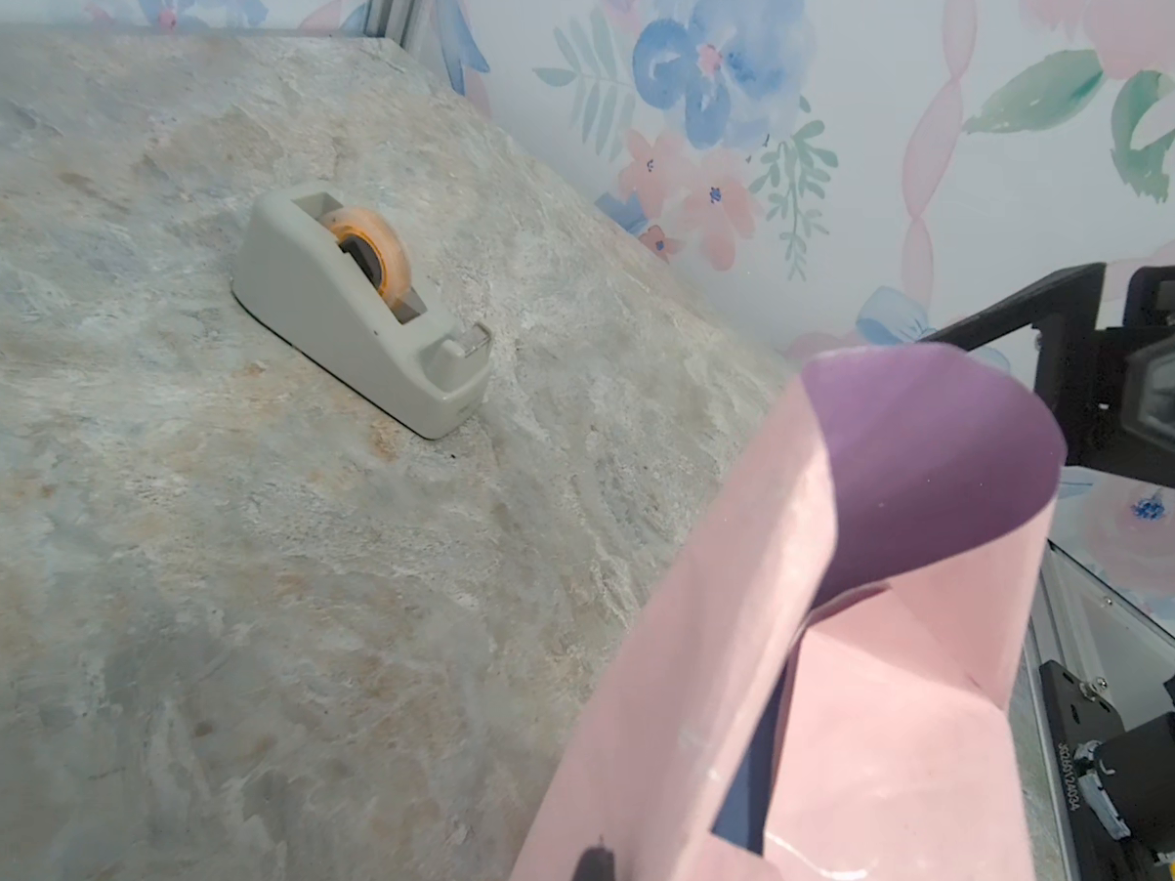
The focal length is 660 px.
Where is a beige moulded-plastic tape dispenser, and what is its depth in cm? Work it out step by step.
Location: (323, 268)
Opposite edges: (321, 365), (405, 251)
Size in the image = √((405 - 321)² + (365 - 251)²) = 142 px
True size ≈ 6.3 cm
Distance from the camera = focal length · true size / size in the image = 660 · 6.3 / 142 = 29.3 cm
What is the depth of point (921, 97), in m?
0.531
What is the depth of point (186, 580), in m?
0.224
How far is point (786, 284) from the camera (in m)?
0.635
